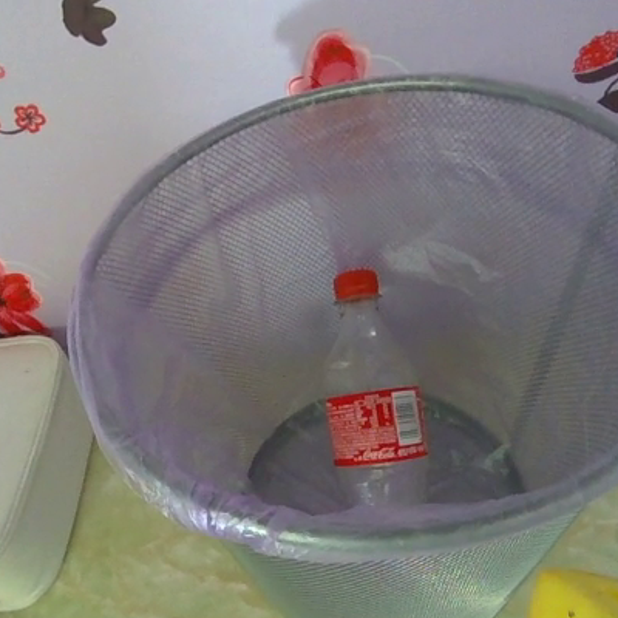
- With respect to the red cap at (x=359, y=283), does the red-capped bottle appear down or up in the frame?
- Down.
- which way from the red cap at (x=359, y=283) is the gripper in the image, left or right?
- Left.
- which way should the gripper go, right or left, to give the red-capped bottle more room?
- Left.
